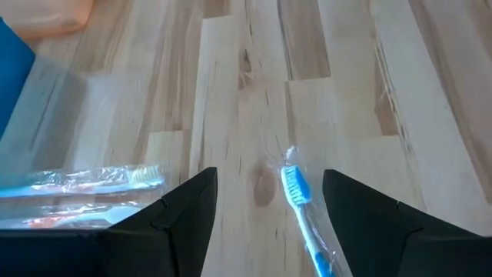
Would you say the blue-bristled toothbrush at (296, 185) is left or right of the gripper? right
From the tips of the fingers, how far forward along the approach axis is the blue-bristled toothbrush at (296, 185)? 6.7 cm
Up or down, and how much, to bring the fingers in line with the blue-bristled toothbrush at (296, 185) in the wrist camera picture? 4.0 cm down
